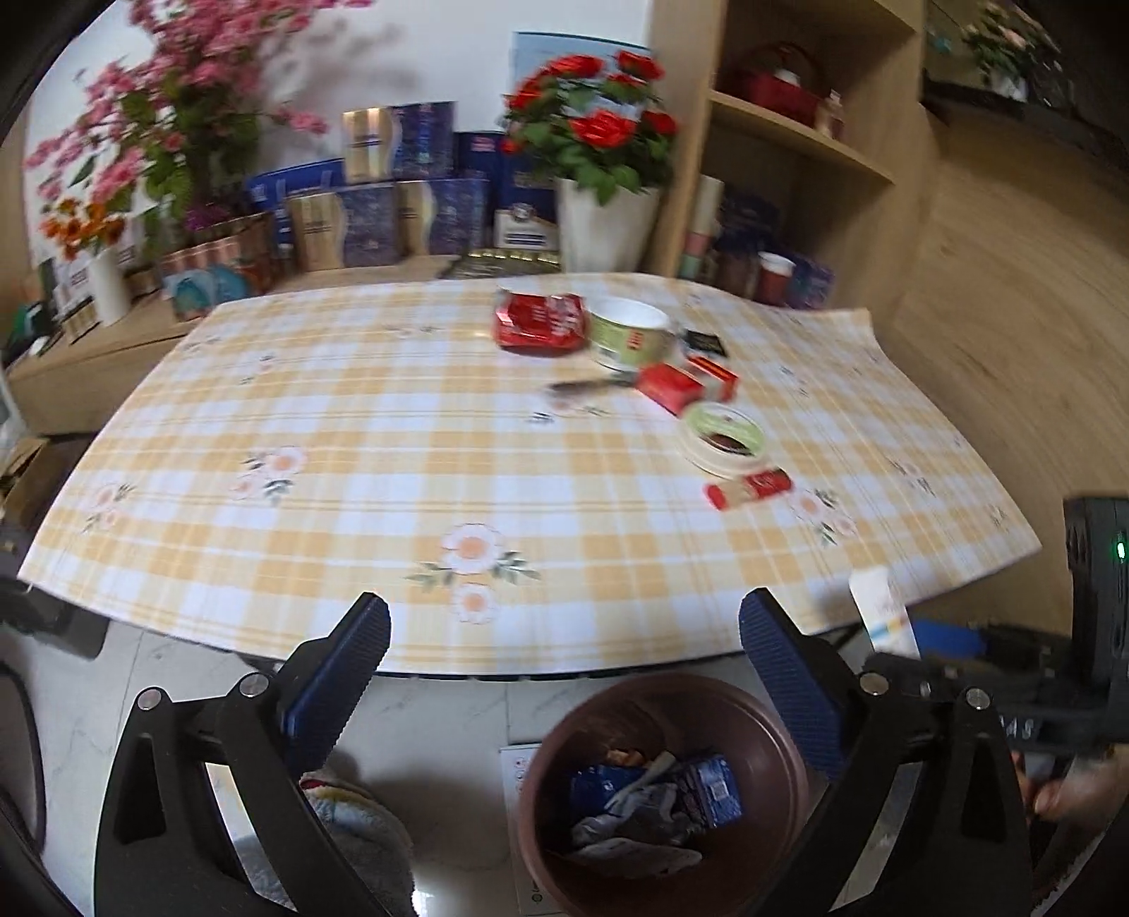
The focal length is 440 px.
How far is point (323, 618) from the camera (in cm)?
21.0
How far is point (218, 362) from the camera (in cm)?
39.4
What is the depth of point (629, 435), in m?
0.360
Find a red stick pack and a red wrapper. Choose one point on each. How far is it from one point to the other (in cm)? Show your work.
Red stick pack: at (749, 487), depth ≈ 31.8 cm
Red wrapper: at (540, 322), depth ≈ 44.1 cm
Offset in the image plane ≈ 24.0 cm
Depth offset = 44.1 - 31.8 = 12.3 cm
Straight-line distance = sqrt(offset in the image plane^2 + depth offset^2) = sqrt(24.0^2 + 12.3^2) = 27.0 cm
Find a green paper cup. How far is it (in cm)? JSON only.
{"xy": [628, 341], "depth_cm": 41.0}
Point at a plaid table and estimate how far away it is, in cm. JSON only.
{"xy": [352, 438], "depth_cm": 32.2}
